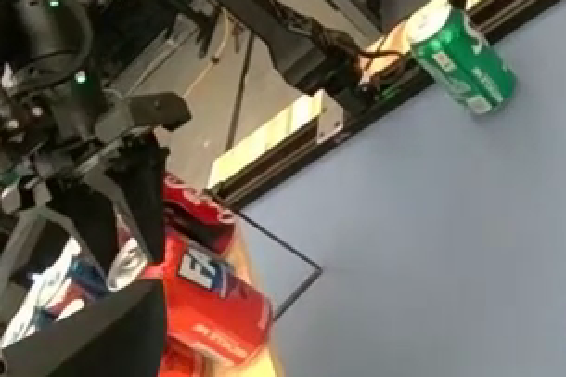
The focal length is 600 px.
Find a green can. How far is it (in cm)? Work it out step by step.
Location: (453, 52)
Opposite edges: (417, 13), (505, 101)
Size in pixels = √((505 - 417)² + (101 - 13)²) = 124 px
Actual size ≈ 14.4 cm
Depth = focal length × actual size / size in pixels = 600 × 14.4 / 124 = 69.7 cm
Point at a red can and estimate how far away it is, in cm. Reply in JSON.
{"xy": [182, 364], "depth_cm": 52.7}
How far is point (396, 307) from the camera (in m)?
0.646
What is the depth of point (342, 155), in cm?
89.5
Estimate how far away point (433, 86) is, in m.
0.832
